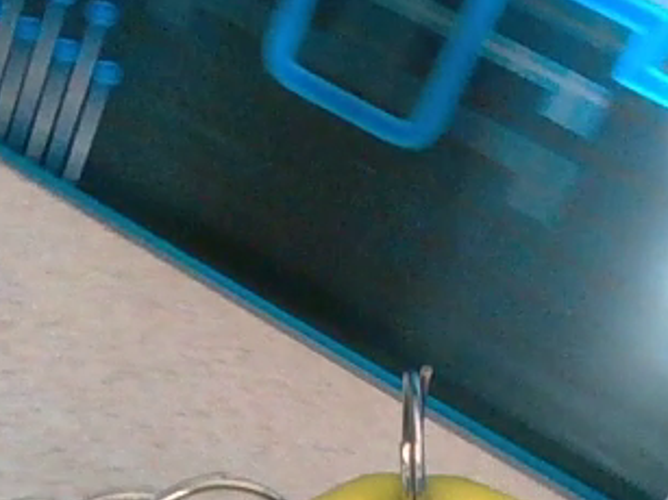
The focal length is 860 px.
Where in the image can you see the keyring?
[412,435]

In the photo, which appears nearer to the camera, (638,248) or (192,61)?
(638,248)

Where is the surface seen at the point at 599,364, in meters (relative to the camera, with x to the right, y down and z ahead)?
(0.178, 0.076, 0.562)

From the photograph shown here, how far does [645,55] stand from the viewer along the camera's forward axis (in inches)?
19.52

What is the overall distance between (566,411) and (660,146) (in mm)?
194

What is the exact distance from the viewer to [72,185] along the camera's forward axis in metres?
0.67

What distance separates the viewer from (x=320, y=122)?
1.925 feet

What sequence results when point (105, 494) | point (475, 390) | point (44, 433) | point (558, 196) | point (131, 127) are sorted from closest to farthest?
point (105, 494), point (44, 433), point (558, 196), point (475, 390), point (131, 127)

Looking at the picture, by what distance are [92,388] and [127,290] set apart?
3.99 inches

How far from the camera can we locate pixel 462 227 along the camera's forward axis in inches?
22.45

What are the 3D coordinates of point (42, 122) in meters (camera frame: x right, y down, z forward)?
(-0.223, -0.099, 0.671)

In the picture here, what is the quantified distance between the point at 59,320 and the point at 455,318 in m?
0.26

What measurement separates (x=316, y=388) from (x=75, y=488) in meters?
0.18

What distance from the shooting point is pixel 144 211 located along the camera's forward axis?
25.97 inches

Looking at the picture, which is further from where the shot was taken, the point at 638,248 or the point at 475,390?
the point at 475,390

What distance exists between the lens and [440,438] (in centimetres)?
55.7

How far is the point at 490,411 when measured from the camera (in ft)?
1.97

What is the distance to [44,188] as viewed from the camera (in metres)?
0.64
